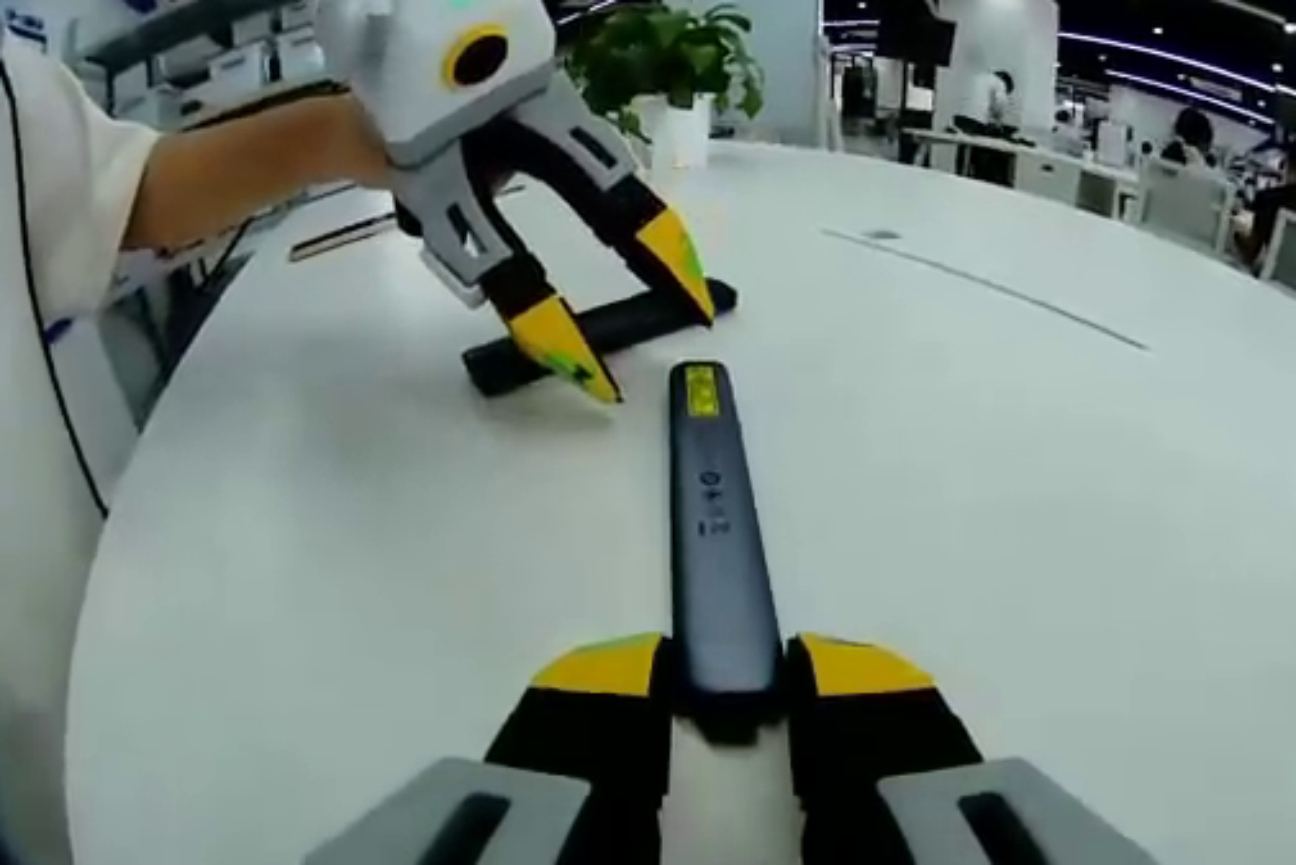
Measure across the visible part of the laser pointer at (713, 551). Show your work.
True span ~ 2.4 cm
Edge pixels: (669, 552), (762, 551)
Apparent span = sqrt((762 - 669)**2 + (552 - 551)**2) = 93 px
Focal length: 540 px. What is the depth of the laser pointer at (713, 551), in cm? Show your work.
Distance = focal length * true span / apparent span = 540 * 2.4 / 93 = 13.9 cm
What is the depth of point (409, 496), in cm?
17.0
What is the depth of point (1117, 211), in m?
2.496
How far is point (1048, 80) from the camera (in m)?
4.246
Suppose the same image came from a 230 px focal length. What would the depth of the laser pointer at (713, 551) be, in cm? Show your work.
Distance = focal length * true span / apparent span = 230 * 2.4 / 93 = 5.9 cm
